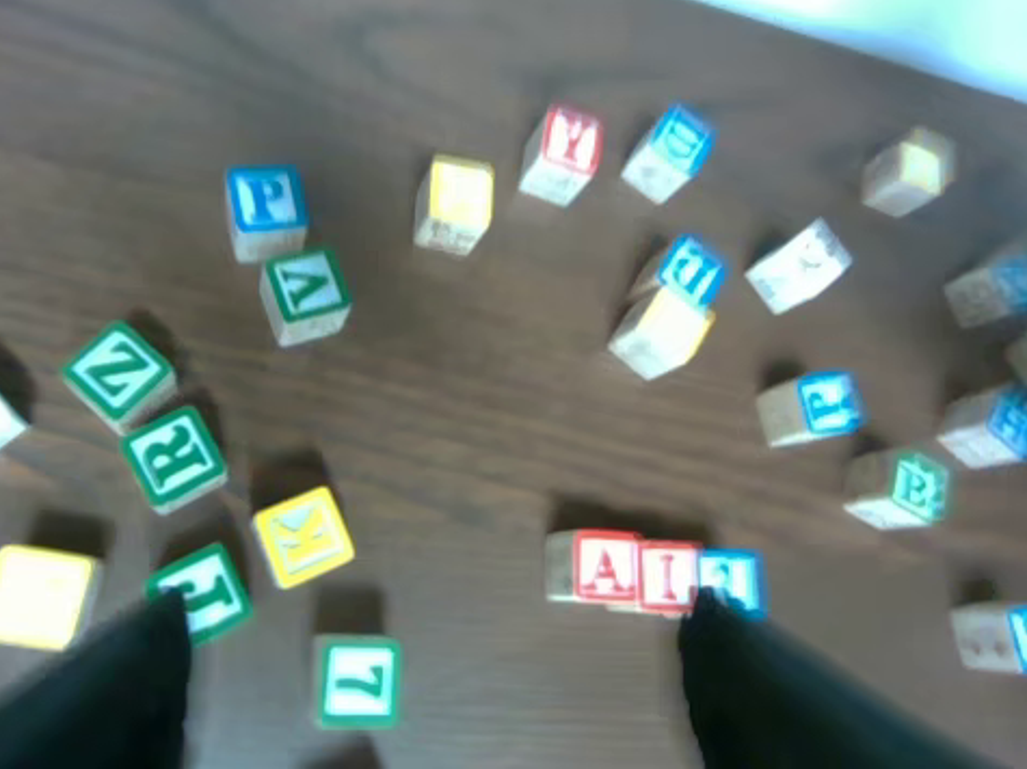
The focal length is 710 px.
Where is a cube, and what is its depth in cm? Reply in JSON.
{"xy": [264, 199], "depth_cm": 29.4}
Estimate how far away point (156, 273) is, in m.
0.307
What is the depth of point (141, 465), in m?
0.257
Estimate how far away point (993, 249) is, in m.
0.465
